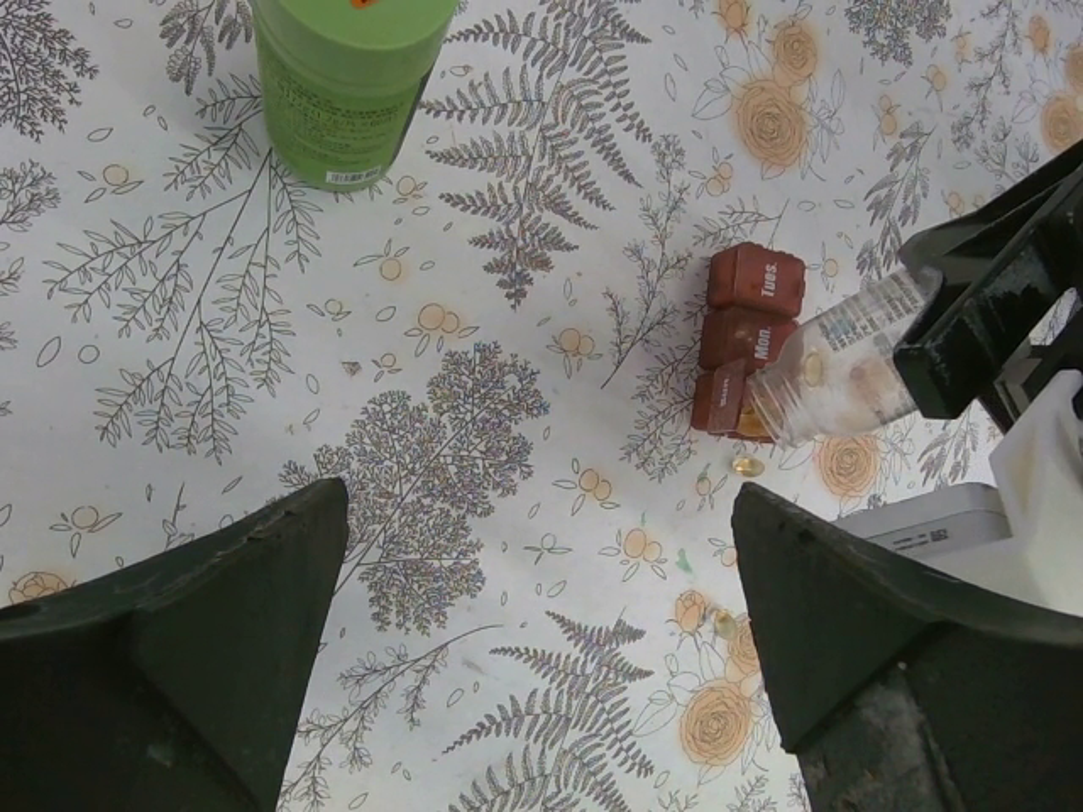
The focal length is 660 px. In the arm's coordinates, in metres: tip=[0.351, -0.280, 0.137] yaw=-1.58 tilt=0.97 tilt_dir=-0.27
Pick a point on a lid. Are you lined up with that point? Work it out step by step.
Lid: at (362, 43)
Spot straight below the gripper: (433, 475)
Offset right in the picture ≈ -0.040 m
Offset up in the picture ≈ 0.105 m
Picture right, in the arm's axes = (cos(yaw), sin(yaw)) = (cos(-1.58), sin(-1.58)) = (-0.009, -1.000)
Picture up, in the arm's axes = (-sin(yaw), cos(yaw)) = (1.000, -0.009)
Move = offset right × picture right + offset up × picture up = -0.040 × (-0.009, -1.000) + 0.105 × (1.000, -0.009) = (0.105, 0.039) m
Goal = tip + move = (0.351, -0.280) + (0.105, 0.039) = (0.456, -0.241) m
Length of the move = √(0.105² + 0.039²) = 0.112 m
Lined up (within 0.02 m)? 0.112 ≥ 0.02, so no
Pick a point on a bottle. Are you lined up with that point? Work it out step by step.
Bottle: at (833, 381)
Spot straight below the gripper: (433, 475)
Offset right in the picture ≈ 0.136 m
Offset up in the picture ≈ 0.037 m
Picture right, in the arm's axes = (cos(yaw), sin(yaw)) = (cos(-1.58), sin(-1.58)) = (-0.009, -1.000)
Picture up, in the arm's axes = (-sin(yaw), cos(yaw)) = (1.000, -0.009)
Move = offset right × picture right + offset up × picture up = 0.136 × (-0.009, -1.000) + 0.037 × (1.000, -0.009) = (0.036, -0.136) m
Goal = tip + move = (0.351, -0.280) + (0.036, -0.136) = (0.387, -0.416) m
Length of the move = √(0.036² + (-0.136)²) = 0.141 m
Lined up (within 0.02 m)? 0.141 ≥ 0.02, so no
